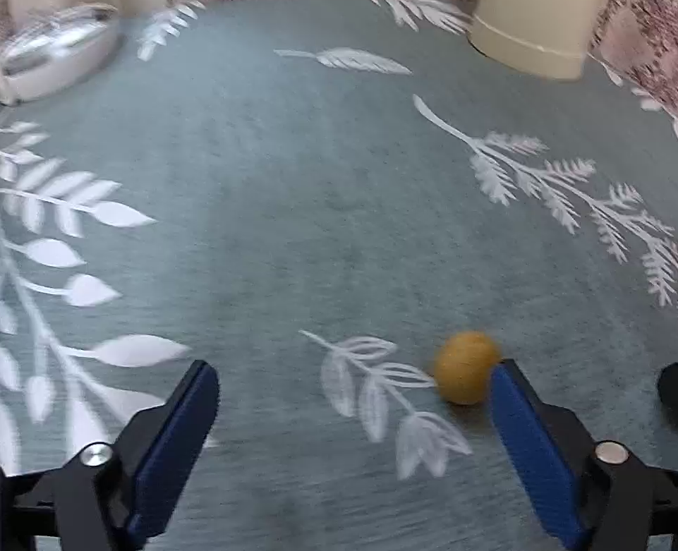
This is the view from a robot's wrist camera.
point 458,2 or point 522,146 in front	Point 522,146
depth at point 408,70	31 centimetres
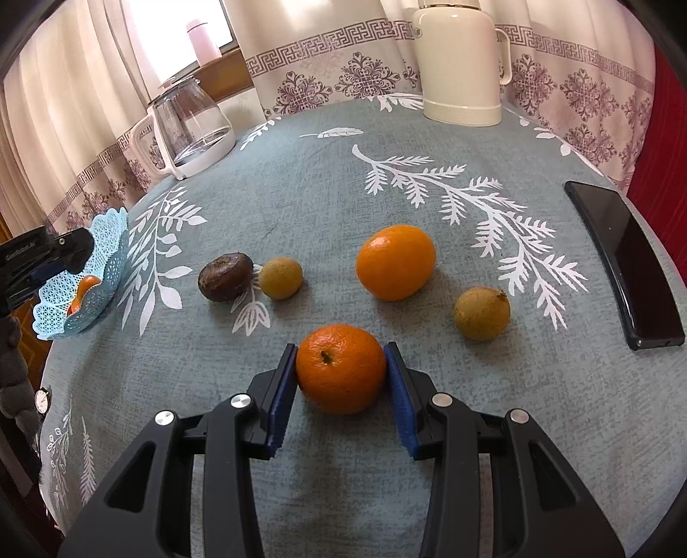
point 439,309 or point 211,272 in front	Point 439,309
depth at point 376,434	10 centimetres
